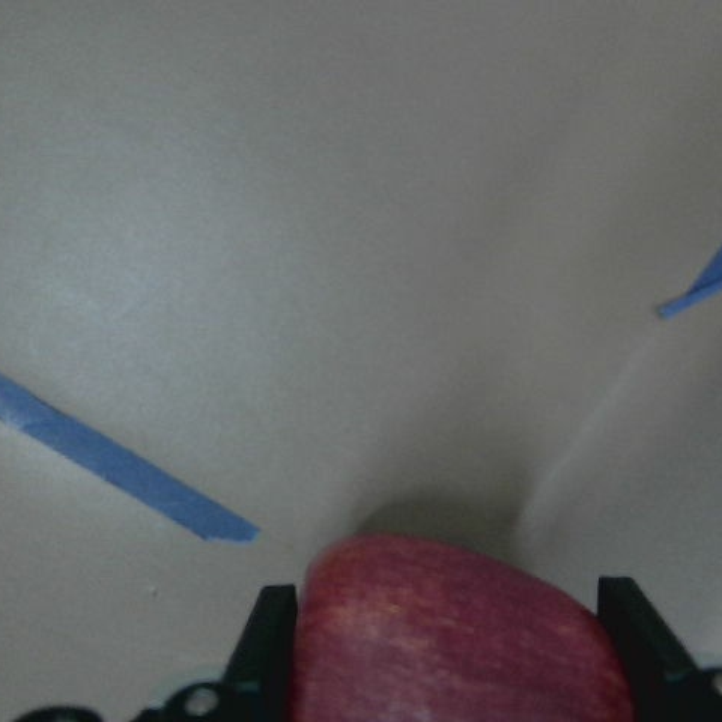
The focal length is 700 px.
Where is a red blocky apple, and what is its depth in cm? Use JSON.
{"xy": [417, 630], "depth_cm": 12.9}
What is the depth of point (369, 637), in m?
0.131
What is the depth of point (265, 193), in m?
0.157
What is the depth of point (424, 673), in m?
0.124
